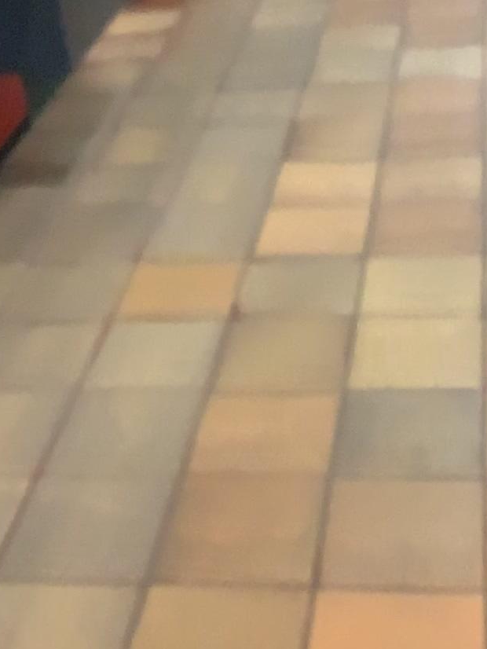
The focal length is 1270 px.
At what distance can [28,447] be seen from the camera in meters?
2.28

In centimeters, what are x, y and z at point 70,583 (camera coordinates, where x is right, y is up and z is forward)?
(-26, -39, 197)

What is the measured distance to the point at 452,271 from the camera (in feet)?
8.58

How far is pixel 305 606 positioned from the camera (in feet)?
6.10

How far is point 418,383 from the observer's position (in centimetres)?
230

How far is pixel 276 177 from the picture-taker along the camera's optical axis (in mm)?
3106

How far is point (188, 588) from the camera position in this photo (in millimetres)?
1925

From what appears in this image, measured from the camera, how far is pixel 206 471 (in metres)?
2.17

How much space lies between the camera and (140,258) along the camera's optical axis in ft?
9.24

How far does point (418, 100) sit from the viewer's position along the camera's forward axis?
3.42 metres
